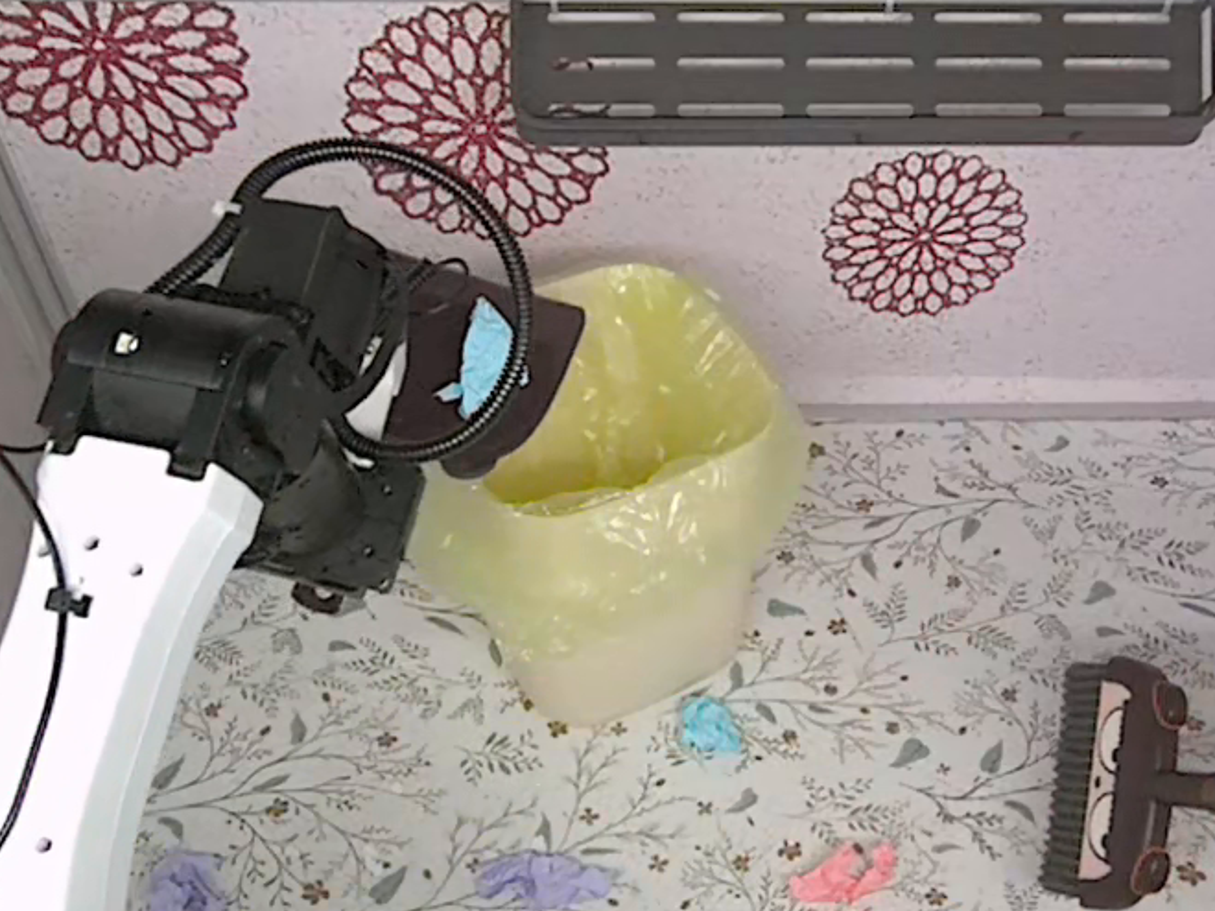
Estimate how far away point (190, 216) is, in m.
1.109
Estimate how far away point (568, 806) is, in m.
0.994
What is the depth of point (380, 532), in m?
0.658
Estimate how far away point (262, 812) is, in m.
0.989
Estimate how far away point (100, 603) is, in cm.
45.8
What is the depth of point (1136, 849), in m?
0.793
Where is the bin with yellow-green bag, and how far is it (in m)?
(624, 544), 0.812 m
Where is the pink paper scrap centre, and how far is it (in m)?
(854, 873), 0.946 m
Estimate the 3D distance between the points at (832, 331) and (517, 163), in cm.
32.0
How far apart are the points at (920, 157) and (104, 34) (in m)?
0.618
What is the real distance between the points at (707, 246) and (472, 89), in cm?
23.2
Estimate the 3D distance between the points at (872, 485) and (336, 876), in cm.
54.7
